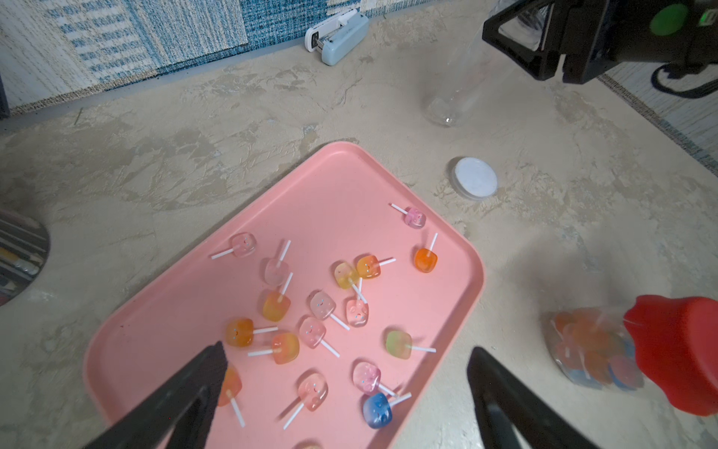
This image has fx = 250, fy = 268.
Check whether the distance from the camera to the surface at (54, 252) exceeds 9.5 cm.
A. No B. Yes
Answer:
B
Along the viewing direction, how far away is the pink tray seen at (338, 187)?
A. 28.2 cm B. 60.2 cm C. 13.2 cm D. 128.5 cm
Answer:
A
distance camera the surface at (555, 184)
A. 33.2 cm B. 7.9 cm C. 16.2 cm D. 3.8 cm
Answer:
A
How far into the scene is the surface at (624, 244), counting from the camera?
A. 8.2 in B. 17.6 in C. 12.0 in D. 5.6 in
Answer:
C
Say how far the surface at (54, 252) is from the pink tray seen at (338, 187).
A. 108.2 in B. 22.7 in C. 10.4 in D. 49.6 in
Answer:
C
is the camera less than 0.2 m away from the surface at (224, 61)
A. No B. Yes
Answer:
A
